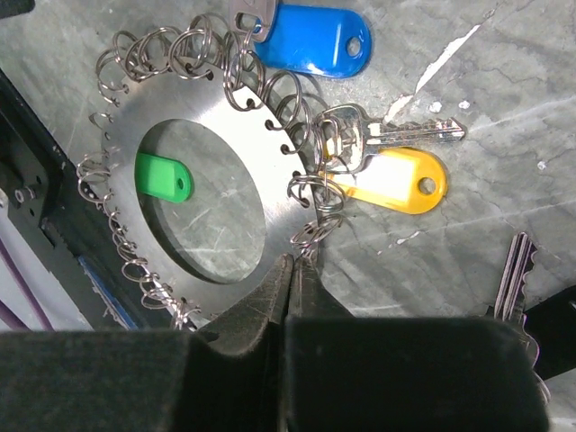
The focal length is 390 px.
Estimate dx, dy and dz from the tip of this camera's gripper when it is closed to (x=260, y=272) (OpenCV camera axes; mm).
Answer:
(-16, 10, 43)

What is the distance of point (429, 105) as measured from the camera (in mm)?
123

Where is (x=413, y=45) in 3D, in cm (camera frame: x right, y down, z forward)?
(4.0, -5.4, 12.0)

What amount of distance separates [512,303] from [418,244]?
0.04 metres

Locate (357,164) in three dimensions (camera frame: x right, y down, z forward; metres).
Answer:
(0.026, -0.019, 0.142)

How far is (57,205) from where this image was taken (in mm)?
298

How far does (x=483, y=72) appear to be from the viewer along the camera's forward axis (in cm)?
11.1

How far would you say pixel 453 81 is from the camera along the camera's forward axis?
0.12 meters

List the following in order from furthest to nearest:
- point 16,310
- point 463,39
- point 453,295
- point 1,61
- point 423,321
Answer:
1. point 16,310
2. point 1,61
3. point 453,295
4. point 463,39
5. point 423,321

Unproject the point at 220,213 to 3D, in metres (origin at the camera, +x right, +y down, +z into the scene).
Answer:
(-0.034, -0.001, 0.199)

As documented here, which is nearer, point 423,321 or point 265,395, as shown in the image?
point 423,321

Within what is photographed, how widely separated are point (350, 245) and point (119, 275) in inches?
7.47

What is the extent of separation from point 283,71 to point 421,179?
0.218ft

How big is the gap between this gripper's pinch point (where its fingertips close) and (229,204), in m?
0.06

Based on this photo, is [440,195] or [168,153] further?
[168,153]

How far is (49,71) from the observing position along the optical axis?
248 millimetres

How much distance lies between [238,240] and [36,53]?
0.18m

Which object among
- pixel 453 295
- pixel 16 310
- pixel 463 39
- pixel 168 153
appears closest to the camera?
pixel 463 39

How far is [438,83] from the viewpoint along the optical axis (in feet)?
0.39

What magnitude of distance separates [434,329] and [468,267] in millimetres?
113

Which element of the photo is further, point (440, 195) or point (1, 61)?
point (1, 61)

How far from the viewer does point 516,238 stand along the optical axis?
120mm

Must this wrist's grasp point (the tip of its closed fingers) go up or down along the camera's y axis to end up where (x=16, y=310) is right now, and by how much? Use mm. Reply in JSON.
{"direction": "down", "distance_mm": 85}

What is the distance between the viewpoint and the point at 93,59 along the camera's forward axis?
0.22 m

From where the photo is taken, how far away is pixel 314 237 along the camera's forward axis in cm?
16.5

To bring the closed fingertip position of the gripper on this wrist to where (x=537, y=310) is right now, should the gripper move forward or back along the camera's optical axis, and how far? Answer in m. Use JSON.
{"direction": "back", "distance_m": 0.027}

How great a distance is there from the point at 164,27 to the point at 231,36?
41 mm
